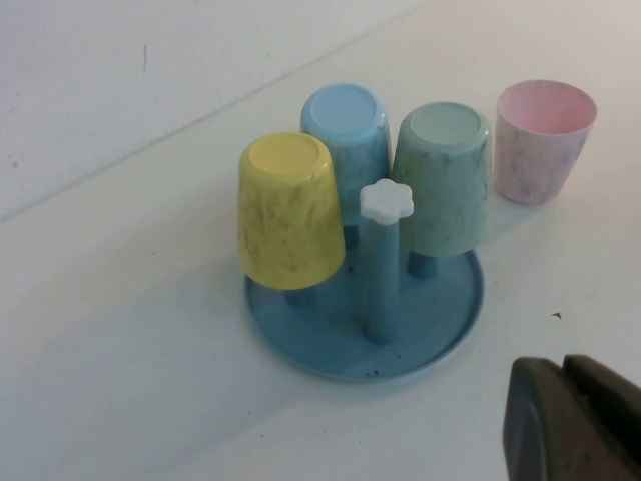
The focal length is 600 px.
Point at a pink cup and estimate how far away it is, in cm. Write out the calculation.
Pixel: (546, 117)
Opposite edges: (507, 197), (559, 82)
Apparent size = √((559 - 507)² + (197 - 82)²) = 126 px
Physical size ≈ 10.5 cm
Depth = focal length × physical size / apparent size = 600 × 10.5 / 126 = 50.0 cm
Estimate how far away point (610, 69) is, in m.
0.625
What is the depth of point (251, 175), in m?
0.363
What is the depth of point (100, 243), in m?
0.535
